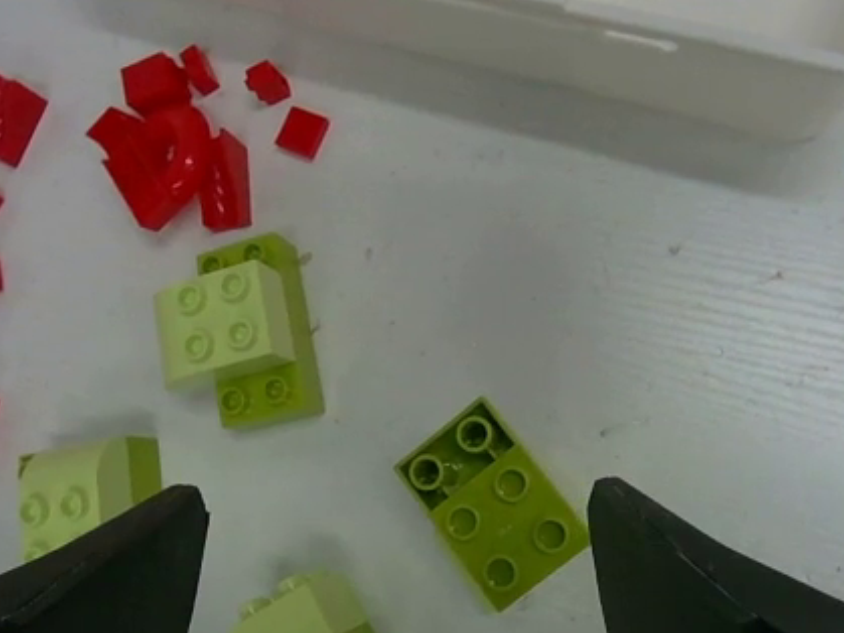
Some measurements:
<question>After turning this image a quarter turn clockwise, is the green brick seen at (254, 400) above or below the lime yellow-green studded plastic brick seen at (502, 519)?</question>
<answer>above</answer>
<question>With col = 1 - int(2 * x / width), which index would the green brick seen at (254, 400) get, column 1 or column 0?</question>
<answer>column 1</answer>
